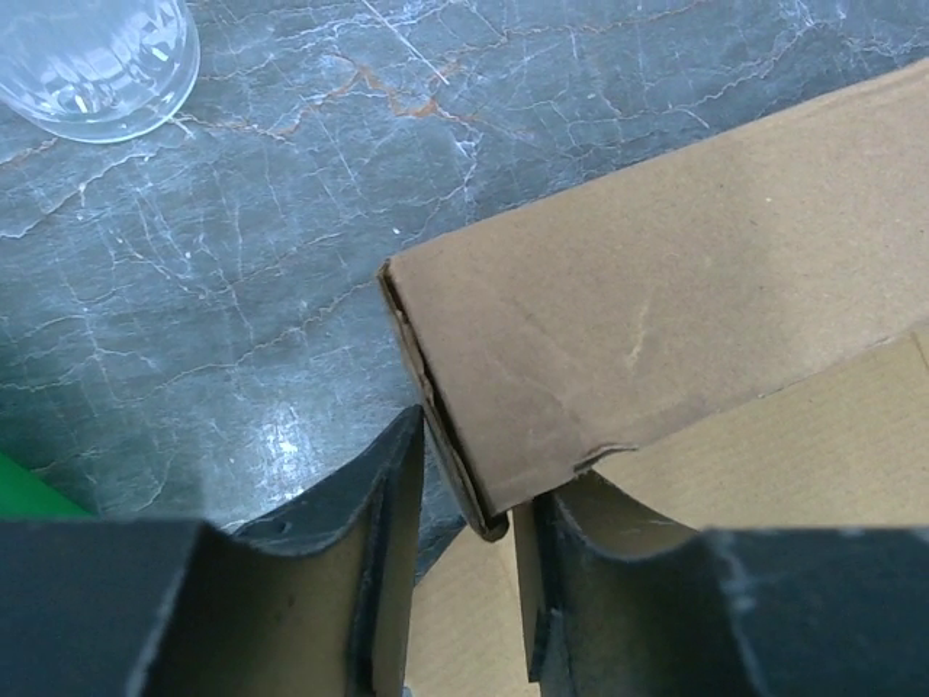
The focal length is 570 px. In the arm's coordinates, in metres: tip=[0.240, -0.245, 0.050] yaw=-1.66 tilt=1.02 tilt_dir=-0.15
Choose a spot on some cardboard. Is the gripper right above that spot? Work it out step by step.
Cardboard: at (578, 330)
Where the gripper would land: (464, 424)
Gap right in the picture: about 0.017 m
Gap up in the picture: about 0.016 m
Picture right, in the arm's axes = (cos(yaw), sin(yaw)) = (cos(-1.66), sin(-1.66)) = (-0.089, -0.996)
Picture up, in the arm's axes = (-sin(yaw), cos(yaw)) = (0.996, -0.089)
Move = gap right * picture right + gap up * picture up = 0.017 * (-0.089, -0.996) + 0.016 * (0.996, -0.089) = (0.014, -0.018) m
Target = tip + move = (0.240, -0.245) + (0.014, -0.018) = (0.254, -0.263) m
Length of the move = sqrt(0.014^2 + (-0.018)^2) = 0.023 m
Lined up (within 0.02 m)? 0.023 >= 0.02, so no
